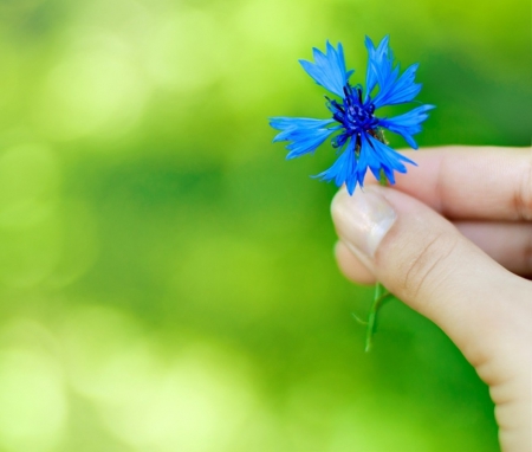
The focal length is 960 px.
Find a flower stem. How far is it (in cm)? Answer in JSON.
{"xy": [377, 295], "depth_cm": 22.7}
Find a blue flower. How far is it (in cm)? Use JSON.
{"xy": [357, 116], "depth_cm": 21.3}
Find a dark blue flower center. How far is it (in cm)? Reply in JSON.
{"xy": [352, 116], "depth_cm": 21.3}
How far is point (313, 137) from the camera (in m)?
0.210
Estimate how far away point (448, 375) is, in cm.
29.9
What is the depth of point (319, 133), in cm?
21.1
